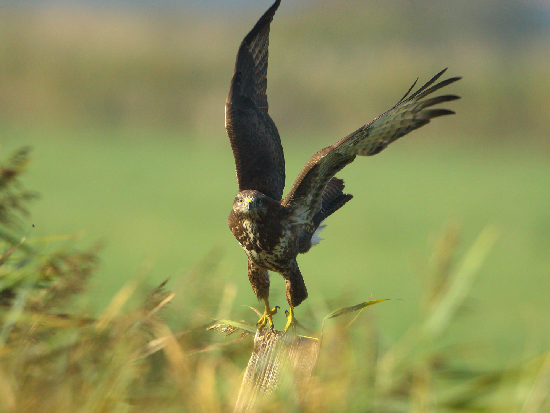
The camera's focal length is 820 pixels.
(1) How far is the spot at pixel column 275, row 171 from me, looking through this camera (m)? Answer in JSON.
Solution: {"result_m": 2.31}
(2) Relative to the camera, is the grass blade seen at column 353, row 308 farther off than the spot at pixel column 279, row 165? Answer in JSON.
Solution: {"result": false}
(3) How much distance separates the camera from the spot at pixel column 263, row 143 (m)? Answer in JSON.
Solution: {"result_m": 2.31}
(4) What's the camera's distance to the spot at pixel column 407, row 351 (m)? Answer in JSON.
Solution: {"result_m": 1.32}
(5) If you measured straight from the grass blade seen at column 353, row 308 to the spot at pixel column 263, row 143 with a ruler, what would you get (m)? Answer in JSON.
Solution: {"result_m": 0.84}
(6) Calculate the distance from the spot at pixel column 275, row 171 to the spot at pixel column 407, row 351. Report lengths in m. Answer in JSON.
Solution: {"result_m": 1.06}
